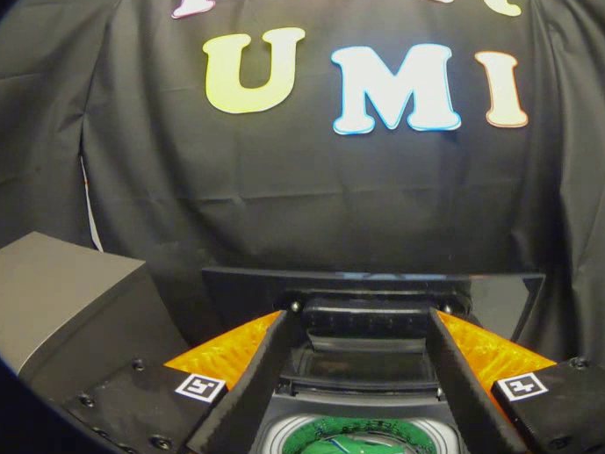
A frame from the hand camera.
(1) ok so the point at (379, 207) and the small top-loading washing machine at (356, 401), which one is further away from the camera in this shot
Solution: As for the point at (379, 207) and the small top-loading washing machine at (356, 401), the farther away is the point at (379, 207).
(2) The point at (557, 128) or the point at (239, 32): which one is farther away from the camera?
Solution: Between the point at (557, 128) and the point at (239, 32), the object deeper in the scene is the point at (239, 32).
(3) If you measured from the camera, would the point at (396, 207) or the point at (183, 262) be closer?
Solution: Depth-wise, of the point at (396, 207) and the point at (183, 262), the nearer is the point at (396, 207).
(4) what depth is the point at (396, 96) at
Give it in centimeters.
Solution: From the lens, the point at (396, 96) is about 68.9 centimeters away.
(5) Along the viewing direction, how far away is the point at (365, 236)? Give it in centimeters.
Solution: From the viewpoint of this photo, the point at (365, 236) is 80.9 centimeters away.
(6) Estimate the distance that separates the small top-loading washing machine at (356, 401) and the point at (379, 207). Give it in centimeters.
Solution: The actual distance between the small top-loading washing machine at (356, 401) and the point at (379, 207) is close to 59.0 centimeters.
